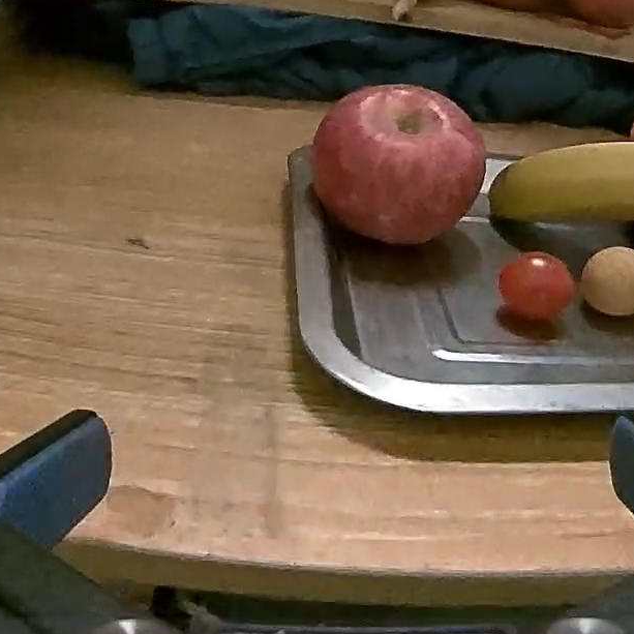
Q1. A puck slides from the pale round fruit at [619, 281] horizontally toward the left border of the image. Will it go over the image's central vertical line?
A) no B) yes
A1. B)

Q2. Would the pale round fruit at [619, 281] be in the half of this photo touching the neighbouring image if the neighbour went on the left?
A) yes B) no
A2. B)

